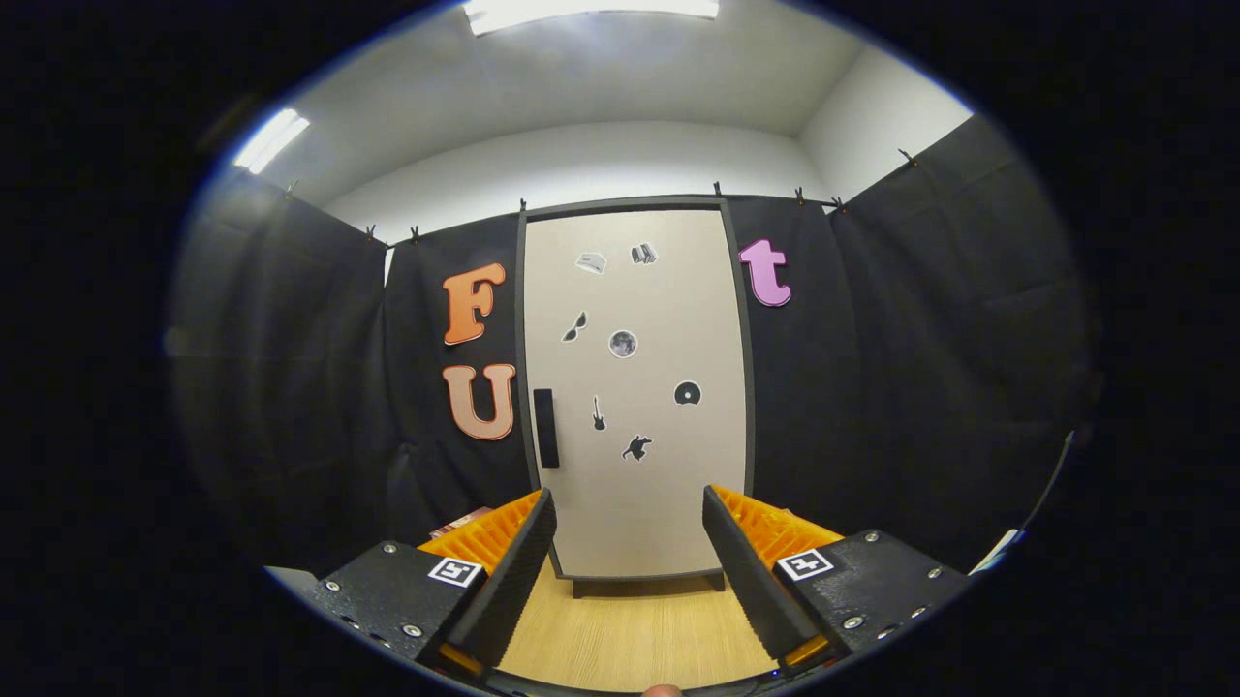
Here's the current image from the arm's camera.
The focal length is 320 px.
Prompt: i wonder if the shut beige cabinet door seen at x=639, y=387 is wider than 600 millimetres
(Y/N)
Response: N.

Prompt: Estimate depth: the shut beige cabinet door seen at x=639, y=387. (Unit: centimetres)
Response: Close to 48.8 centimetres.

